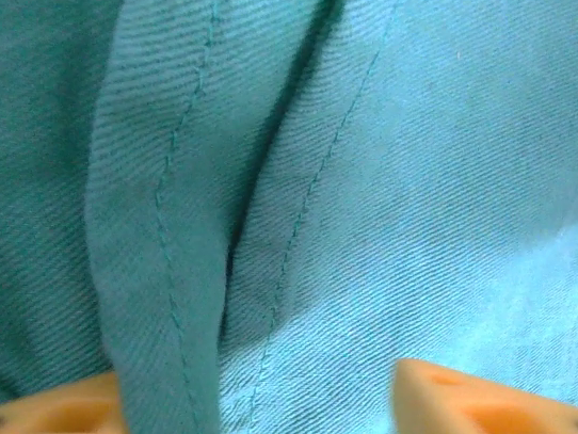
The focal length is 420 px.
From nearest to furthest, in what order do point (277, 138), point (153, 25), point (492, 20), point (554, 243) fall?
point (153, 25)
point (277, 138)
point (492, 20)
point (554, 243)

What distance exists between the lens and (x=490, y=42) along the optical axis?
11.6cm

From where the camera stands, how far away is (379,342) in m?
0.120

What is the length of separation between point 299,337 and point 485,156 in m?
0.078

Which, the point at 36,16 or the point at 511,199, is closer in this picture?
the point at 36,16

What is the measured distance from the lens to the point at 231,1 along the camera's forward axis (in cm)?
6.6

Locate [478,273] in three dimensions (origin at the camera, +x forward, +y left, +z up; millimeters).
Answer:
(134, -61, -18)

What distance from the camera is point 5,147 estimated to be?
2.87 inches

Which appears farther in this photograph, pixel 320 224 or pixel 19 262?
pixel 320 224

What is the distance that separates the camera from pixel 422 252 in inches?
4.89

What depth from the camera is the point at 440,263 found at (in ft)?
0.418

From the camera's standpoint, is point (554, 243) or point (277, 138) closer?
point (277, 138)

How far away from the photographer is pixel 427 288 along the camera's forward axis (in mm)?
127

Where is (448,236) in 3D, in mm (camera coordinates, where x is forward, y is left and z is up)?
(127, -48, -6)

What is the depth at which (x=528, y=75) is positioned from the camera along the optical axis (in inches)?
5.07

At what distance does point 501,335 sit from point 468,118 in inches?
3.44

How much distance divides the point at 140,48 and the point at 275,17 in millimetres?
23

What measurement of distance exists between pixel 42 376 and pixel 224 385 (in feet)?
0.126

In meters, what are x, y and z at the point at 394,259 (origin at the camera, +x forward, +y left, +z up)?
(0.120, -0.030, -0.012)

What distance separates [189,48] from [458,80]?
0.079 m

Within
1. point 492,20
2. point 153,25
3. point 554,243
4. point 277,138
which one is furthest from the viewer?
point 554,243

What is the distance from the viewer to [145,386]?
0.235 feet
